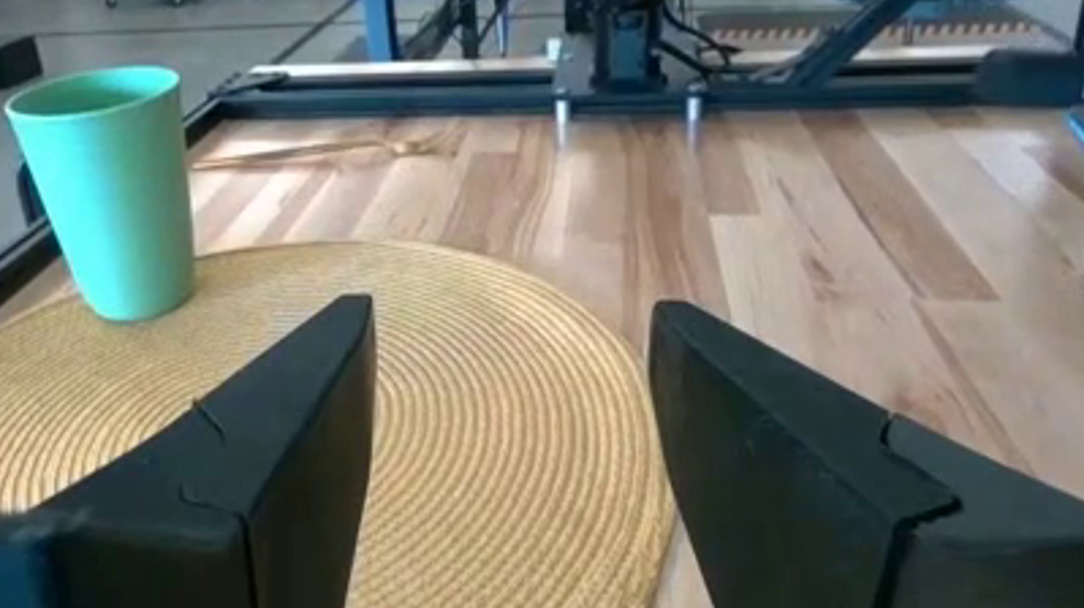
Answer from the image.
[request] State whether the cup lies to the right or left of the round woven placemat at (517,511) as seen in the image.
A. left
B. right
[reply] A.
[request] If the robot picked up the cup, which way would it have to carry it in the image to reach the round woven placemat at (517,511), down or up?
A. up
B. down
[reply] B.
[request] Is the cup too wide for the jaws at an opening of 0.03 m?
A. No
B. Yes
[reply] B.
